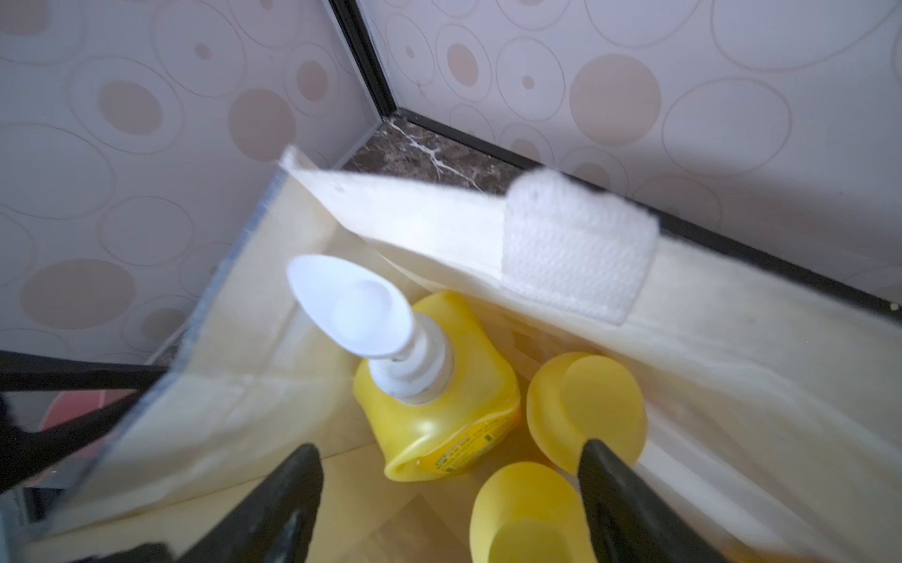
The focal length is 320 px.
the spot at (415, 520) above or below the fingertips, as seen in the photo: below
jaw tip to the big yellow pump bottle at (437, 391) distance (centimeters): 4
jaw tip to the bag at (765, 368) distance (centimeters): 9
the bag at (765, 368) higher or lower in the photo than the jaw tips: higher
